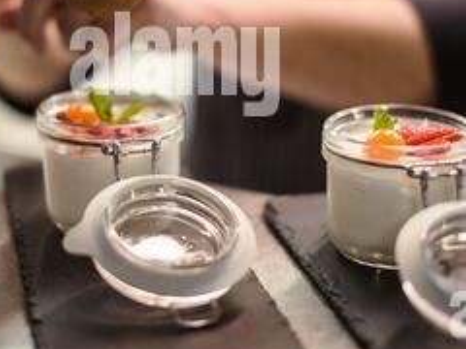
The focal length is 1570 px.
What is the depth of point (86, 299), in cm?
86.3
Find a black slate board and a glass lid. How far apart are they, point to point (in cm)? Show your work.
Black slate board: at (123, 326), depth ≈ 83.0 cm
Glass lid: at (166, 237), depth ≈ 85.7 cm
Offset across the image ≈ 5.0 cm
Depth offset = 85.7 - 83.0 = 2.7 cm
Total distance = sqrt(offset across the image^2 + depth offset^2) = sqrt(5.0^2 + 2.7^2) = 5.7 cm
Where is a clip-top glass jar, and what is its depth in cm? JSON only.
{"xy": [103, 150], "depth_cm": 91.3}
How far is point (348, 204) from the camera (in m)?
0.898
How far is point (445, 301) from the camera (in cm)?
79.5
